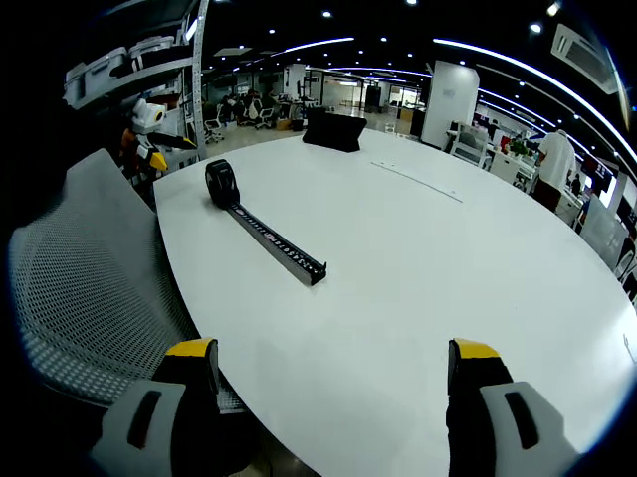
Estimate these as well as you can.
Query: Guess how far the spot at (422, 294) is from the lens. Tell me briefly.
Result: I'd estimate 24.3 centimetres.
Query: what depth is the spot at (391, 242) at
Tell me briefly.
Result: That's 31.8 centimetres.
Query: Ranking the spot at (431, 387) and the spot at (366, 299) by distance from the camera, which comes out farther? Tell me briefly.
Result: The spot at (366, 299) lies farther out.
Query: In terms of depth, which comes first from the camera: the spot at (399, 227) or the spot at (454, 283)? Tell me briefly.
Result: The closer one is the spot at (454, 283).
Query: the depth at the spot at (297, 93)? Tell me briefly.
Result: 466.5 centimetres or so.
